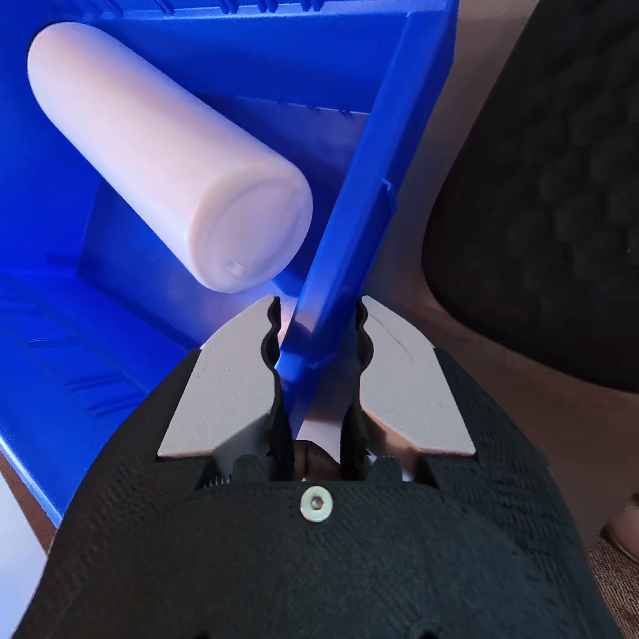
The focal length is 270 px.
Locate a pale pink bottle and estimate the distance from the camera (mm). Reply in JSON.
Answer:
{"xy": [155, 148], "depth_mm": 126}

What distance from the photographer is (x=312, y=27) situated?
0.379 ft

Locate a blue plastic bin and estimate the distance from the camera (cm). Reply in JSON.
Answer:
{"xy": [380, 173], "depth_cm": 10.0}

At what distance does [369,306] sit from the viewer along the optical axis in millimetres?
115

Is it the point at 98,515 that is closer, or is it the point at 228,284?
the point at 98,515

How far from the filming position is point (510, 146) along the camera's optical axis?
0.363 feet

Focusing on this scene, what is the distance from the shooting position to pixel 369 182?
0.334 feet

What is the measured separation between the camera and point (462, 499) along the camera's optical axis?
0.053 m

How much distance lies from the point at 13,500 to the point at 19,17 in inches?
14.45

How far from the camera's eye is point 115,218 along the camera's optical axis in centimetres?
23.8

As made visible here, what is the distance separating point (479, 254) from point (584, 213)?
0.036 metres

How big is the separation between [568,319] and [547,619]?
100 millimetres

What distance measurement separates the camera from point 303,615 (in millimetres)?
38

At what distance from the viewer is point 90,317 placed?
217mm

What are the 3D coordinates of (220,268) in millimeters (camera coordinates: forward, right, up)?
(131, -49, 25)

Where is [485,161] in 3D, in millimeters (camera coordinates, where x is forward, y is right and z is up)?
(114, 71, 67)

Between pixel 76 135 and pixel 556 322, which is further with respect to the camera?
pixel 76 135

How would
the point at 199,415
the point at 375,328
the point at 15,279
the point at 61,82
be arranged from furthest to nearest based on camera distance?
the point at 15,279 > the point at 61,82 > the point at 375,328 > the point at 199,415

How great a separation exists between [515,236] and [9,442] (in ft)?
0.778
